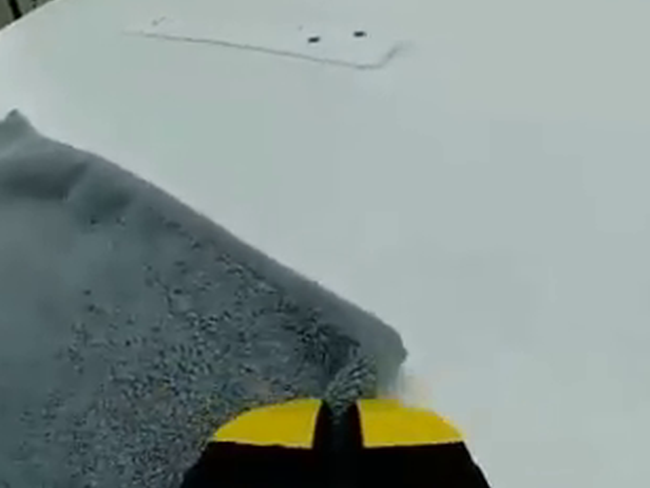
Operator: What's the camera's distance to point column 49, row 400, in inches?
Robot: About 5.1 in.
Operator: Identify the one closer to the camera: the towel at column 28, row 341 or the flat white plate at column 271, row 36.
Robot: The towel.
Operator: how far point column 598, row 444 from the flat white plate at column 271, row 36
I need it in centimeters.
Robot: About 33.6 cm.
